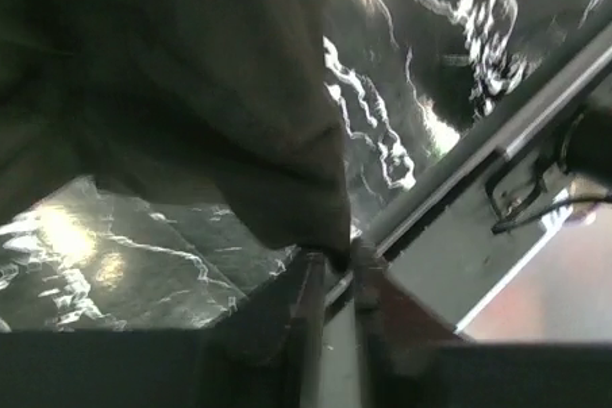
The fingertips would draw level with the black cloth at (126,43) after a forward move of 8.0 centimeters.
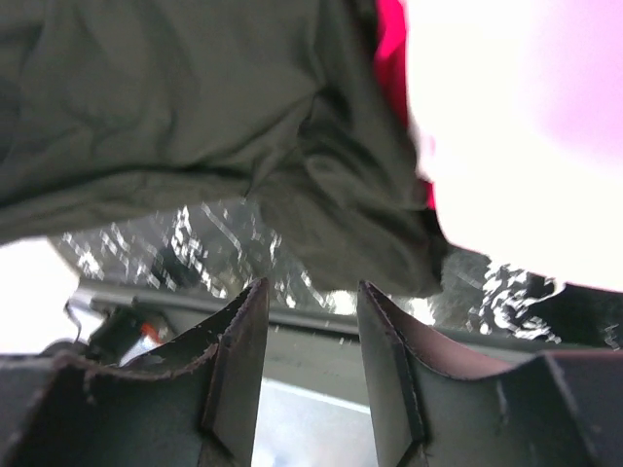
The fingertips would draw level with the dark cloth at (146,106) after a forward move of 21.2 centimeters.
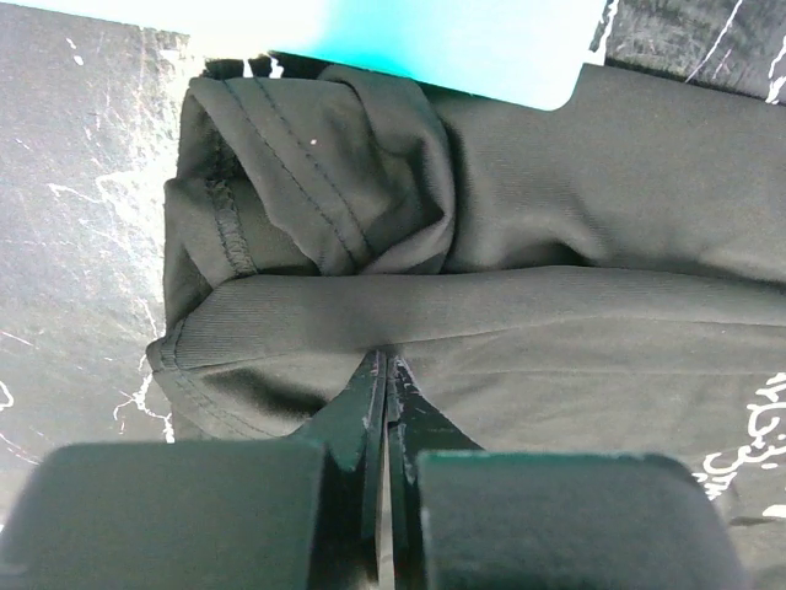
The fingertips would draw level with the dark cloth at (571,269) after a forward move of 1.8 centimeters.
